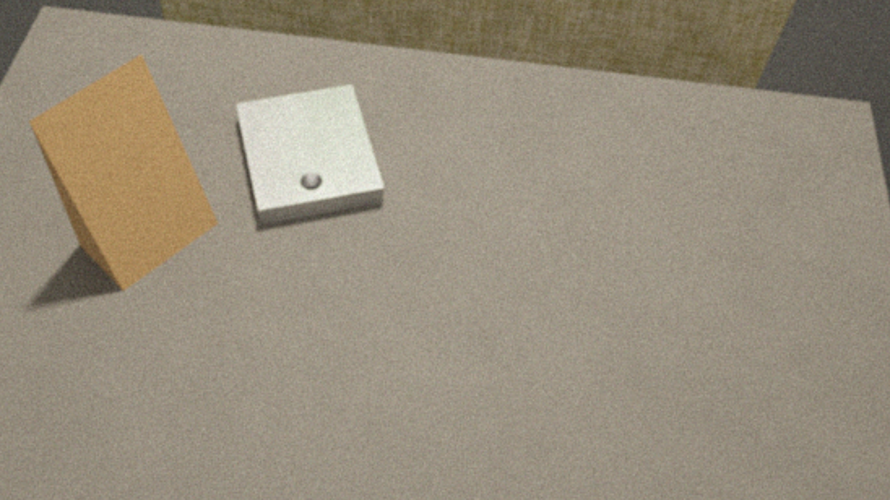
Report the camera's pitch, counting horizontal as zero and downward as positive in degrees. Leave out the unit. 55
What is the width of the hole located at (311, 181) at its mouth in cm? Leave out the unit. 2.2
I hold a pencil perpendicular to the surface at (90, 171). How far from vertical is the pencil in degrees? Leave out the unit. 68
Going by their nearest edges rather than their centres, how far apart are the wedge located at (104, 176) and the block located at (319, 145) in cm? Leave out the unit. 3.9
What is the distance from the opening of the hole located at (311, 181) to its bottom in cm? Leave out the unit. 2.2
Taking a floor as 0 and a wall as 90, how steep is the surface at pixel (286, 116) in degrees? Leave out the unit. 0
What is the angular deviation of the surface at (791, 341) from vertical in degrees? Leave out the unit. 90
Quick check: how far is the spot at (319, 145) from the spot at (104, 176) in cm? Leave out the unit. 21.8
